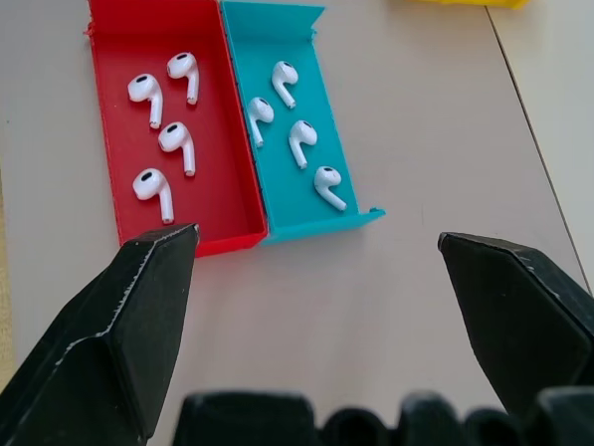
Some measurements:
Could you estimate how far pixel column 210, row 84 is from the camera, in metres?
0.249 m
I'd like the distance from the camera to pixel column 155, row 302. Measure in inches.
2.8 in
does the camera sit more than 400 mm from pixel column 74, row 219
No
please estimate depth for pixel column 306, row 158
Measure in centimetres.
26.3 cm
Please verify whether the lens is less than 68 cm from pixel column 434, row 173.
Yes
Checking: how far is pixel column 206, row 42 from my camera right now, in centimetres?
25.3 cm
